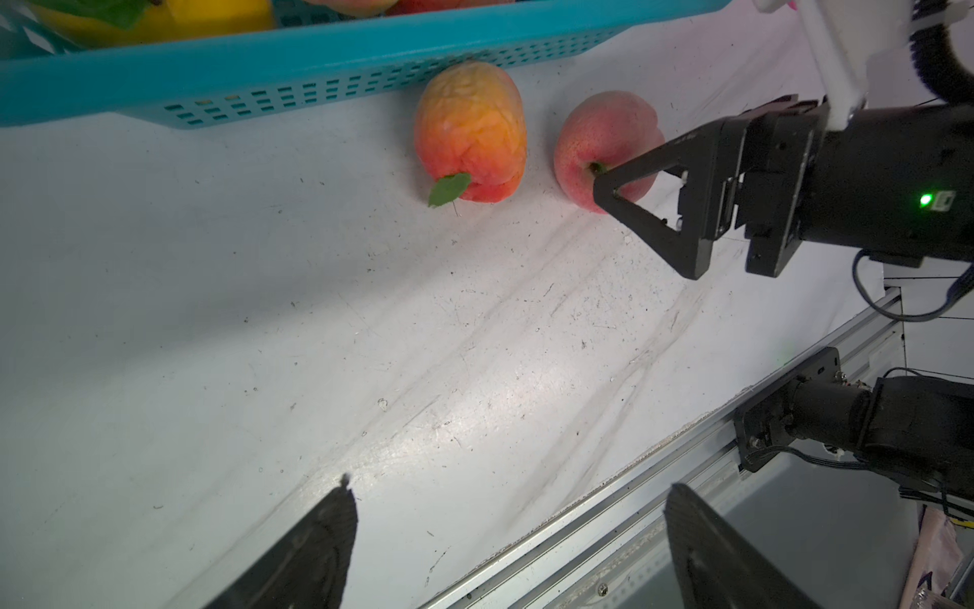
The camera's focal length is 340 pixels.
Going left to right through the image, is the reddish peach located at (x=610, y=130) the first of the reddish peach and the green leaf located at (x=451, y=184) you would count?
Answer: No.
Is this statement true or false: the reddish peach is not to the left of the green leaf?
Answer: True.
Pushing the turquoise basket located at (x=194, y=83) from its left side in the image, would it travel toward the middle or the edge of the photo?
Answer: The middle.
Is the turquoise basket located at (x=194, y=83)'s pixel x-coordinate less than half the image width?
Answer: Yes.
